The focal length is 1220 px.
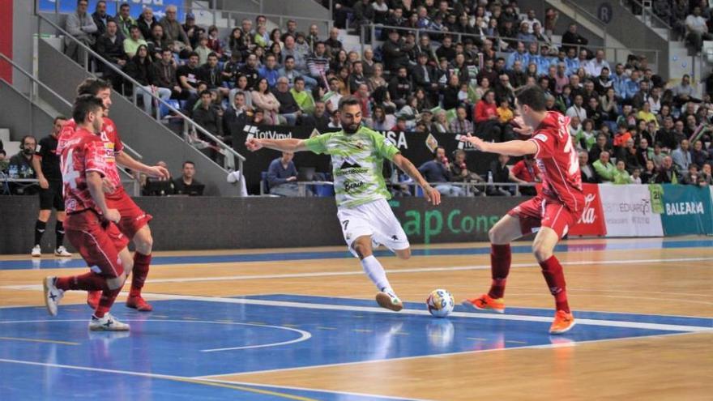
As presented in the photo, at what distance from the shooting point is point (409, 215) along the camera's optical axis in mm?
28719

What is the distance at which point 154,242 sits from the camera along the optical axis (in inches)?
973

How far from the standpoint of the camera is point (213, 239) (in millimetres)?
25781

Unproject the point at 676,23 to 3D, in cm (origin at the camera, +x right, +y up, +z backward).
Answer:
(1190, 656, -4550)

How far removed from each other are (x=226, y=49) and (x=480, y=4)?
11.7m

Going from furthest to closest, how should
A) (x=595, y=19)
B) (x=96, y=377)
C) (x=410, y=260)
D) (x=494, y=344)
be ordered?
(x=595, y=19) > (x=410, y=260) > (x=494, y=344) > (x=96, y=377)

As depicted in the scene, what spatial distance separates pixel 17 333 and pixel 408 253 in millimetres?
4573

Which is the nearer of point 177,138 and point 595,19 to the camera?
point 177,138

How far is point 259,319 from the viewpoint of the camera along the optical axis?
38.8 ft

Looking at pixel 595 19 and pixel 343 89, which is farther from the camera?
pixel 595 19

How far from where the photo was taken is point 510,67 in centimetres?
3641

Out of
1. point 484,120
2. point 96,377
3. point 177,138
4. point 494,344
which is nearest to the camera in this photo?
point 96,377

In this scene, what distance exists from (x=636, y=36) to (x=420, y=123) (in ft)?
58.5

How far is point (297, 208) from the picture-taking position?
27.2m

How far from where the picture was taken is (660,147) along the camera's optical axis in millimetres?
36562

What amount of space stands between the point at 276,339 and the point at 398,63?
23624 millimetres

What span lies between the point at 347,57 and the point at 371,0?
511cm

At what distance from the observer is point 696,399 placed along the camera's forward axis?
718cm

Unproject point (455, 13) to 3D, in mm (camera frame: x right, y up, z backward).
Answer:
(3039, 5730, -37500)

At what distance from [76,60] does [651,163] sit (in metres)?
16.6

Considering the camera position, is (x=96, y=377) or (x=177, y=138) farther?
(x=177, y=138)

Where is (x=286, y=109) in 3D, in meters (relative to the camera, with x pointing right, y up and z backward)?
(-1.62, 2.10, -28.33)

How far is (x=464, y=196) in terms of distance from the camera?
2978 cm
